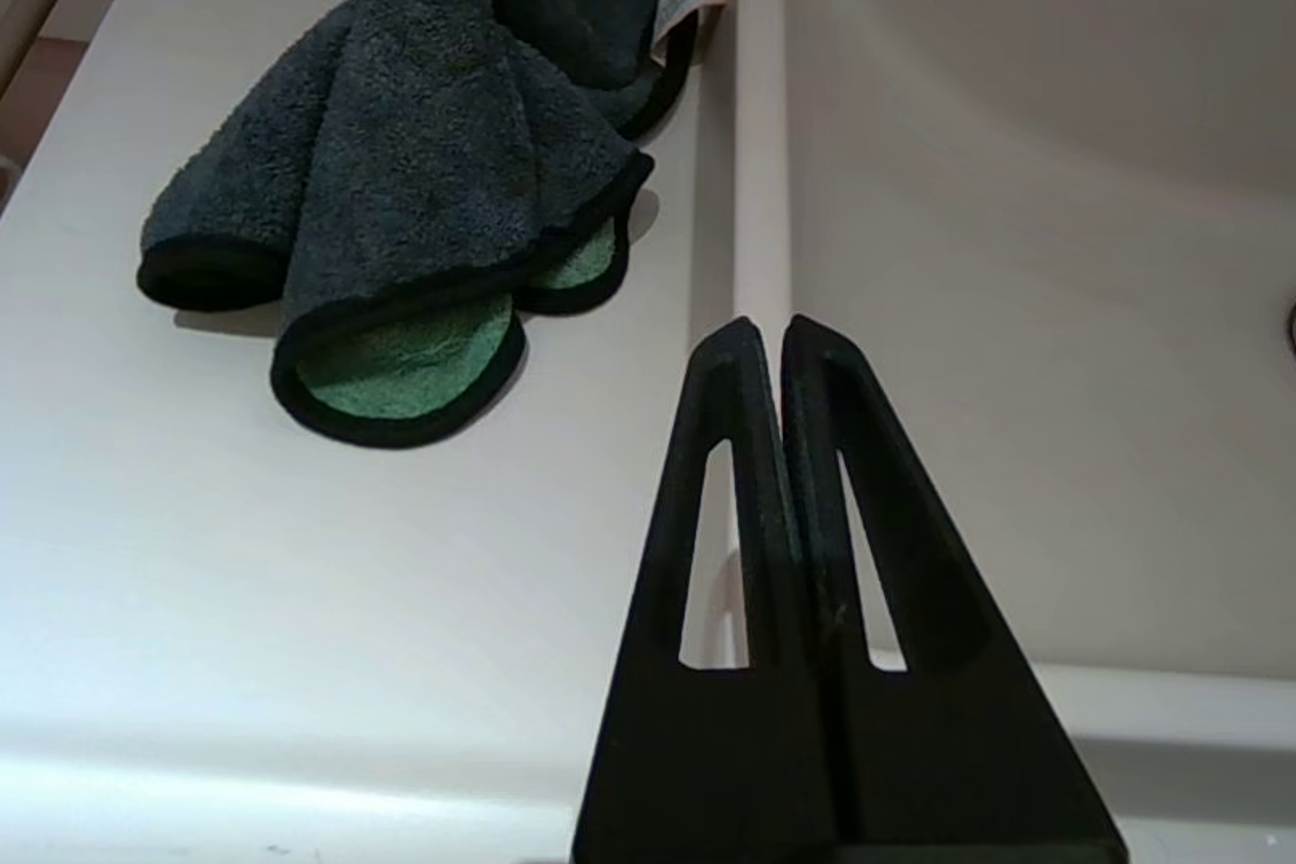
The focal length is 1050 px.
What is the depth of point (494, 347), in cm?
32.3
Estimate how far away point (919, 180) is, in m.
0.450
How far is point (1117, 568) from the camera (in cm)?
35.0
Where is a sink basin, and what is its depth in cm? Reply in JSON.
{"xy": [1202, 60], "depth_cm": 45.5}
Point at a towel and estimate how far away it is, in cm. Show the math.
Pixel: (403, 196)
Edge pixels: (315, 25), (626, 255)
Span in pixels = sqrt((626 - 315)^2 + (255 - 25)^2) = 387 px
Actual span: about 11.8 cm
Distance from the camera = focal length * actual span / span in pixels = 1050 * 11.8 / 387 = 32.0 cm
